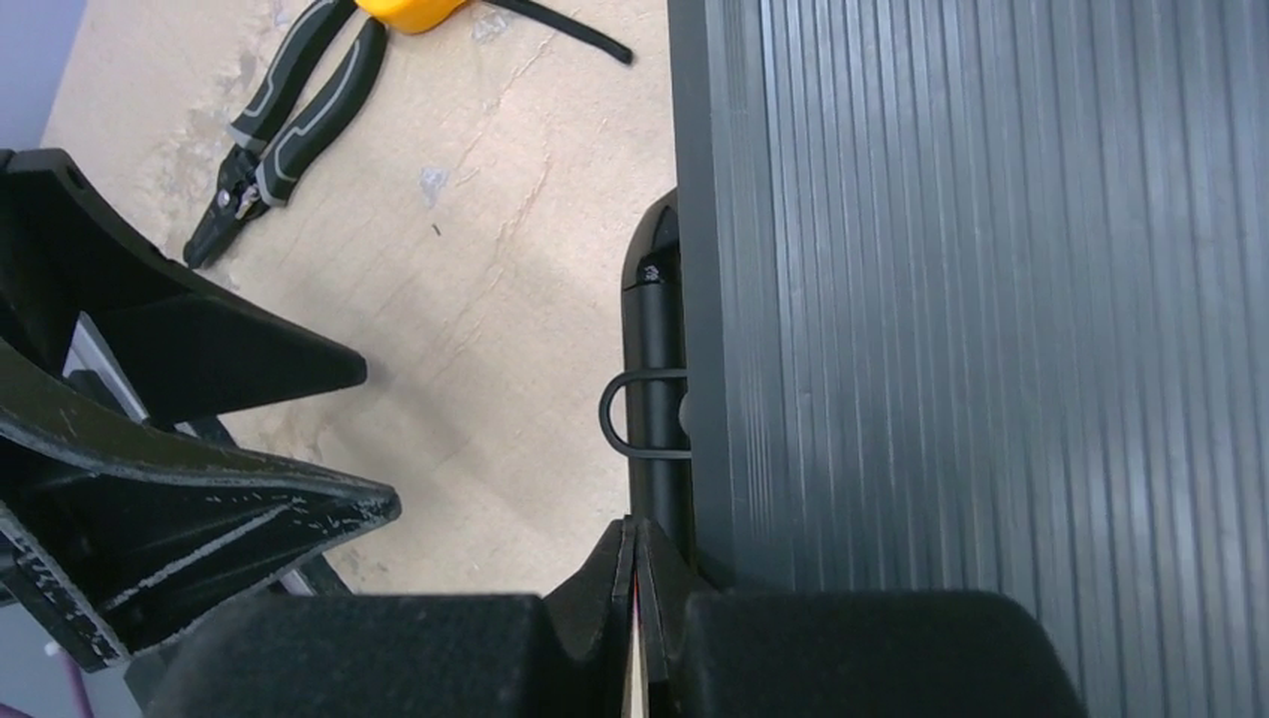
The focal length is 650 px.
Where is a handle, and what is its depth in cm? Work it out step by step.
Location: (319, 123)
Endpoints: (261, 195), (387, 35)
Size in the image = √((387 − 261)² + (195 − 35)²) = 204 px
Actual size ≈ 10.1 cm
Depth = focal length × actual size / size in the image = 650 × 10.1 / 204 = 32.2 cm
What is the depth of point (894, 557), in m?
0.105
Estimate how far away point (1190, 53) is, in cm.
8.8
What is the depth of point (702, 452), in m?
0.122
